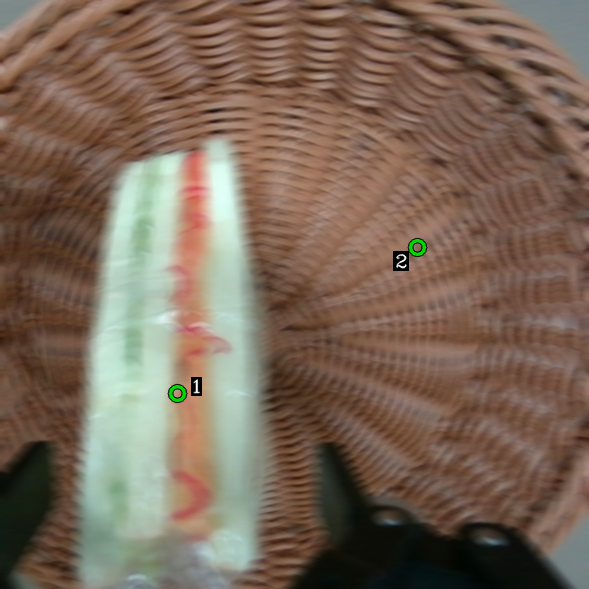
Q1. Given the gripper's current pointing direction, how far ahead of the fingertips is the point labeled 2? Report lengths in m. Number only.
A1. 0.057

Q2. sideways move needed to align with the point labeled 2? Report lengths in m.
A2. right: 0.098

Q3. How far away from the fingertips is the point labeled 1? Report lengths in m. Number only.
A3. 0.037

